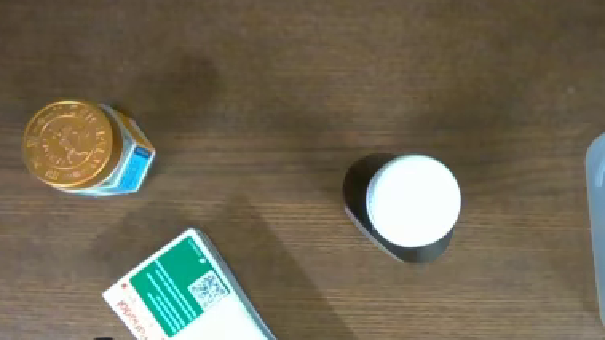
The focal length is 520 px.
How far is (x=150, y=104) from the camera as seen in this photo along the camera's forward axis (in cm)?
29.3

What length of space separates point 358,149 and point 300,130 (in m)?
0.033

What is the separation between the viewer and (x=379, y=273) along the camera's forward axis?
10.58 inches

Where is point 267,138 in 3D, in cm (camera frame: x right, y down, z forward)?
(-1.8, -1.7, 28.4)

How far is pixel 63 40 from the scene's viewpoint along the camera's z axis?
302mm

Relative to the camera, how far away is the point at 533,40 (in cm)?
27.8

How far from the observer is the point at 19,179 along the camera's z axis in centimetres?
29.4

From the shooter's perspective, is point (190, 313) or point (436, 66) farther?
point (436, 66)

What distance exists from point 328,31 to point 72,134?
0.452 ft

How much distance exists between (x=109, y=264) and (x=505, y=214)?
0.209 meters

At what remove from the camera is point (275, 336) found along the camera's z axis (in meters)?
0.270

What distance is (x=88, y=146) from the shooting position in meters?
0.238

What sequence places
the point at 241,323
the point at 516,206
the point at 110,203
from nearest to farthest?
the point at 241,323 → the point at 516,206 → the point at 110,203

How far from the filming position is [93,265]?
0.284 m

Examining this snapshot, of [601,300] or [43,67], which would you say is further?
[43,67]

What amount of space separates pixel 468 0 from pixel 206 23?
0.480ft

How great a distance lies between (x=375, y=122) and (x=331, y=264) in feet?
0.261

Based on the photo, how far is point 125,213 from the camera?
28.6 centimetres

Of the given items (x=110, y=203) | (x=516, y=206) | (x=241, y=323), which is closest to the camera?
(x=241, y=323)

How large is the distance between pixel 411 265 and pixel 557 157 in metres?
0.101

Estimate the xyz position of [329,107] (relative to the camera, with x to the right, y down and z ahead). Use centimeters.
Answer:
(1.5, -3.4, 28.3)

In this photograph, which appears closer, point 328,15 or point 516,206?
point 516,206

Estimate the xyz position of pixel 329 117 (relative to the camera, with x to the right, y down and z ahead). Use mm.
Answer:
(15, -28, 283)
